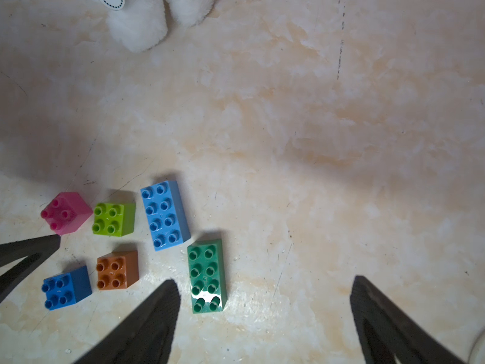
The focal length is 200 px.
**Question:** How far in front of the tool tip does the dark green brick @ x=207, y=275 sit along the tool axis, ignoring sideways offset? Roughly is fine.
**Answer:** The dark green brick @ x=207, y=275 is 82 millimeters ahead.

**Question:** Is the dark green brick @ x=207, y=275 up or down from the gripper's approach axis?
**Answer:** It's down in the gripper's frame.

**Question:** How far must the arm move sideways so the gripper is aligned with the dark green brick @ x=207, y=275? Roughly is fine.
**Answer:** Just about 56 millimeters left.

